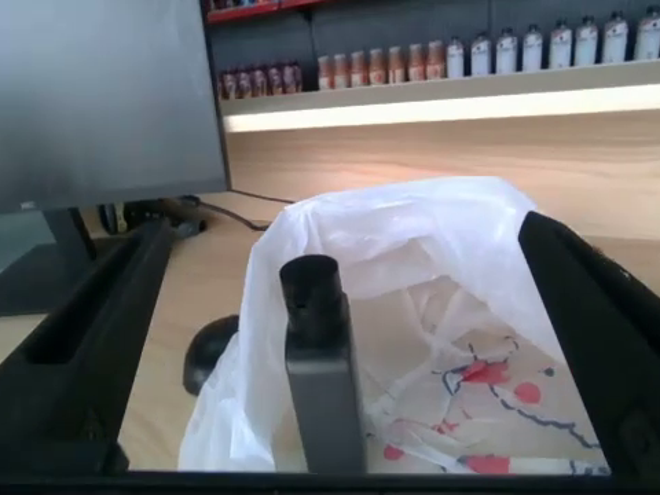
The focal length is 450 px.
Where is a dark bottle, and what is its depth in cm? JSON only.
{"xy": [319, 345], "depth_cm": 23.4}
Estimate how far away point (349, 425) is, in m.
0.25
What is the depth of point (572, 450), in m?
0.28
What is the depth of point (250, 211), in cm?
68.9
